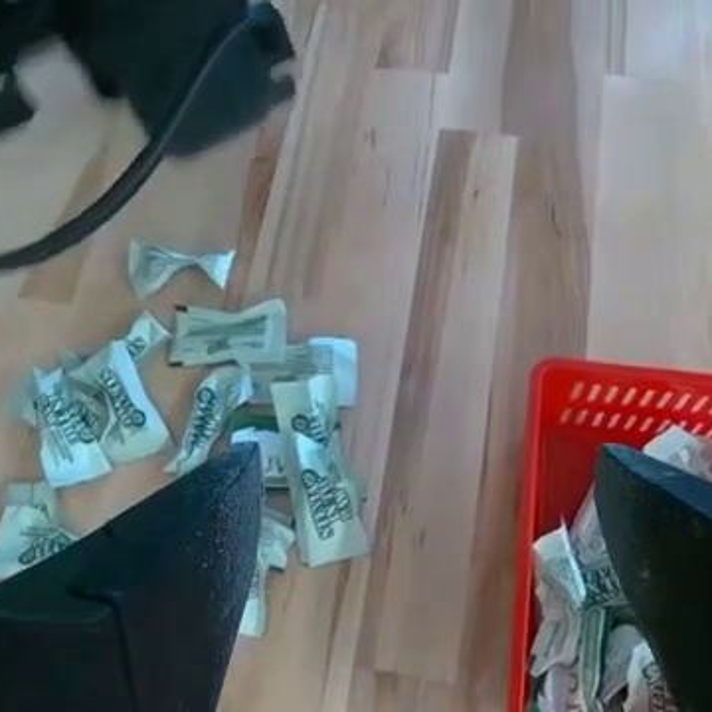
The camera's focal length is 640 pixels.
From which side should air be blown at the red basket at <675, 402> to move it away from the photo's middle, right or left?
left
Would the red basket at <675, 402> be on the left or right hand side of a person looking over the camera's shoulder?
right
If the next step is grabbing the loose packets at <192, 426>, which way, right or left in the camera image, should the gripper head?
left
